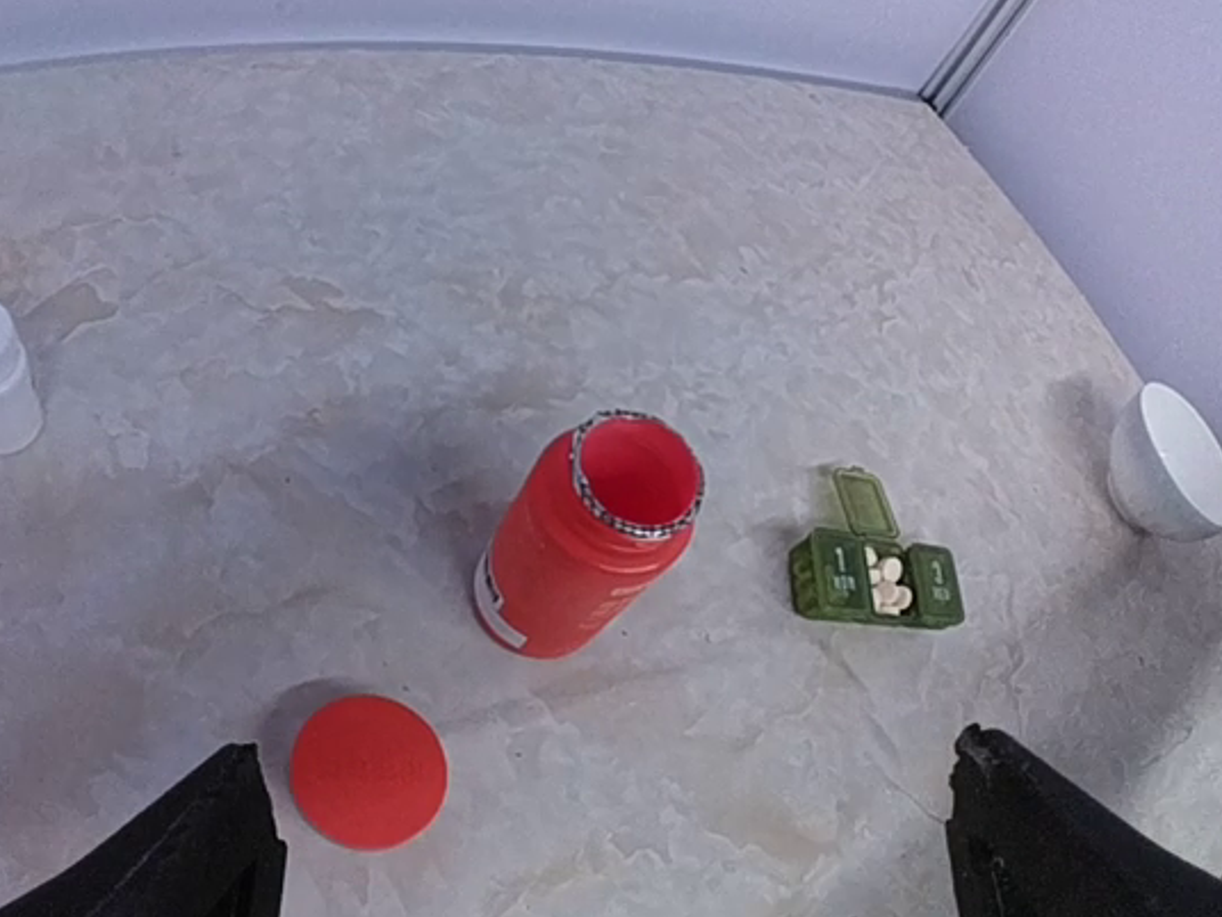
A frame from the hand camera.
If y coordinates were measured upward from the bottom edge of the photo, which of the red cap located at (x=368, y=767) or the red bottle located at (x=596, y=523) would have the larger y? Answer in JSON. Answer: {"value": "the red bottle"}
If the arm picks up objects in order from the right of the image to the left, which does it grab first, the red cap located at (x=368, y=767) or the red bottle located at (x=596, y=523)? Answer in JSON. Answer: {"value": "the red bottle"}
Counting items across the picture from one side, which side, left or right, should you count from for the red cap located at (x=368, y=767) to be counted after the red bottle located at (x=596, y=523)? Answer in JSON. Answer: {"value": "right"}
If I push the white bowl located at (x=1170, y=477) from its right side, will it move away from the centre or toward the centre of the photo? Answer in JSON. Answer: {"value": "toward the centre"}
